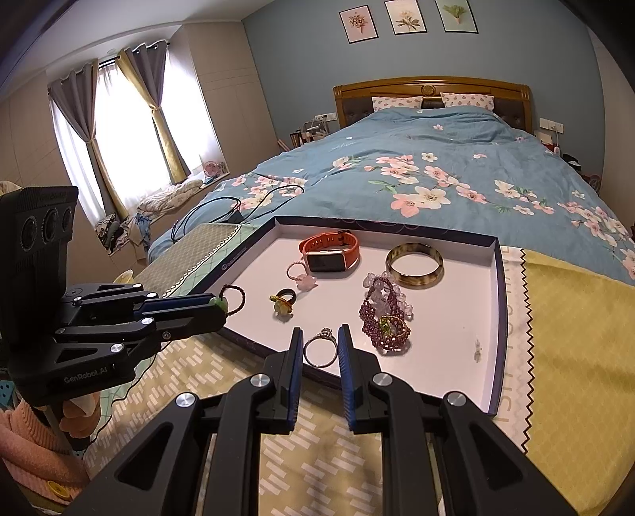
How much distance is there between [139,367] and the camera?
21.5 cm

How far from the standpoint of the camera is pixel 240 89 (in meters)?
2.021

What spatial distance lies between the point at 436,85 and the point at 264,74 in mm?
1936

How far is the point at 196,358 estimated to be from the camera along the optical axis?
0.216 m

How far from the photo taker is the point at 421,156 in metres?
0.723

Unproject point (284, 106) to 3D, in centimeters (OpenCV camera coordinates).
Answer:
(-39.9, -194.1, 230.7)

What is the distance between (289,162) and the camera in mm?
1157

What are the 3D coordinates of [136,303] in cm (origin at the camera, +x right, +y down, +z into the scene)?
(-12.7, 2.0, 13.5)

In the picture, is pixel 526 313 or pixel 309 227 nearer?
pixel 526 313

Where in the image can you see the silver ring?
[320,344]

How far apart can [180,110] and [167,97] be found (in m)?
0.239

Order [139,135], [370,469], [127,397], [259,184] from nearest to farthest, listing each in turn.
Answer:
[370,469]
[127,397]
[259,184]
[139,135]

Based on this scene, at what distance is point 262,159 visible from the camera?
258.4cm

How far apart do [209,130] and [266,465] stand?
2692 millimetres

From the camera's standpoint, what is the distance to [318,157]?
1.064 m

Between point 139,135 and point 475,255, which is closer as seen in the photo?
point 475,255

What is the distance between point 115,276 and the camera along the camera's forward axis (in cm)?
149.8

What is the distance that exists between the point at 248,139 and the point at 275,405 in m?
2.848
